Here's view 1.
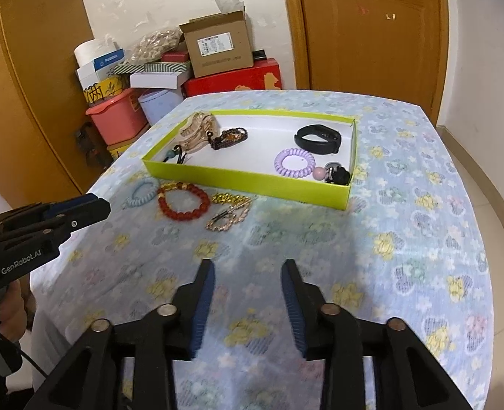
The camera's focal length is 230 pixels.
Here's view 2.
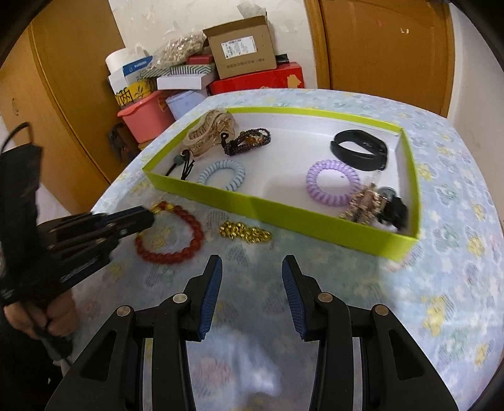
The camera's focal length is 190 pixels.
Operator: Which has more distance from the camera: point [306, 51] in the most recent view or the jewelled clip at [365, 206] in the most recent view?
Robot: Point [306, 51] in the most recent view.
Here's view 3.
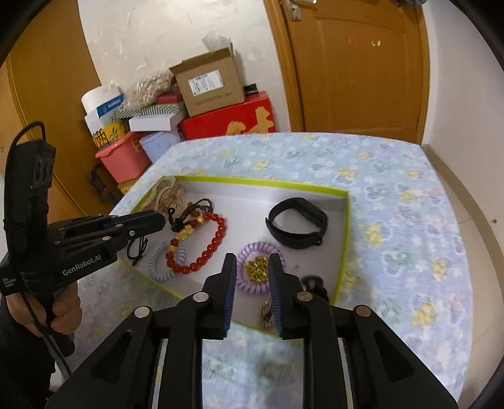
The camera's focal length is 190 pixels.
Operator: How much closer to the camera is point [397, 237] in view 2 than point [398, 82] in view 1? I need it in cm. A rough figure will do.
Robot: 78 centimetres.
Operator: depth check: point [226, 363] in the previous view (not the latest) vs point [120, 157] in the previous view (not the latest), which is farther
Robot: Point [120, 157] in the previous view (not the latest).
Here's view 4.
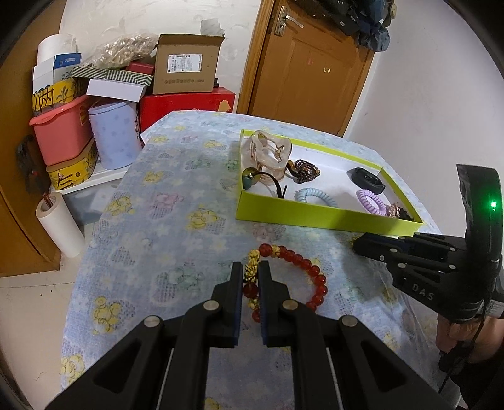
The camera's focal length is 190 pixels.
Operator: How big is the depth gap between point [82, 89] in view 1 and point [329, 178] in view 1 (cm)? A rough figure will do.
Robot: 47 centimetres.
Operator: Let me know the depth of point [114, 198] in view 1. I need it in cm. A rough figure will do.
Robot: 30 centimetres.
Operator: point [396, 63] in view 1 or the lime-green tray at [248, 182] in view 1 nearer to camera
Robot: The lime-green tray at [248, 182] in view 1.
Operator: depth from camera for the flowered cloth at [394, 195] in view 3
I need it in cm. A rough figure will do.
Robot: 20 centimetres.
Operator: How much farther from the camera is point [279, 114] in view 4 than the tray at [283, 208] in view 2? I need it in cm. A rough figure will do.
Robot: 86 centimetres.
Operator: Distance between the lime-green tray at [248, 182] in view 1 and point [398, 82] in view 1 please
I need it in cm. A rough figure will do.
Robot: 117 centimetres.
